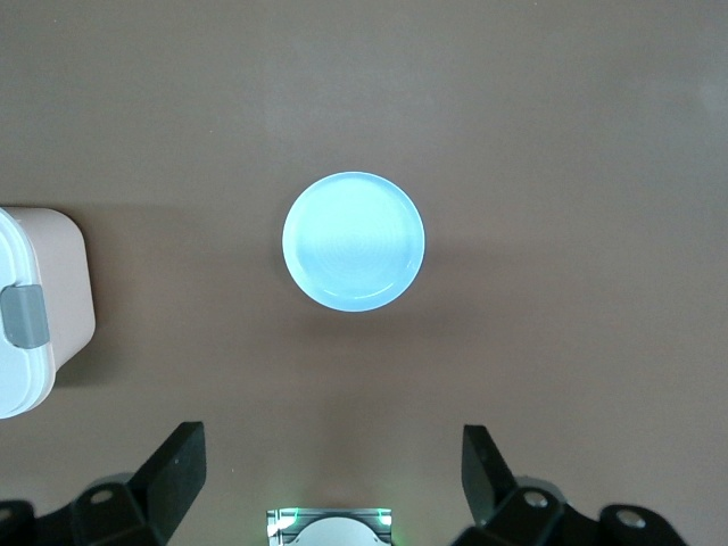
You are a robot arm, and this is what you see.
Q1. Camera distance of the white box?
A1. 463 mm

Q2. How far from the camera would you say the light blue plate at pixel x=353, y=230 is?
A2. 583 mm

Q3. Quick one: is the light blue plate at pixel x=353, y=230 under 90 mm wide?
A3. no

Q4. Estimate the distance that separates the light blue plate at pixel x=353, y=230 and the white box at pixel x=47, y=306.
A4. 355 mm

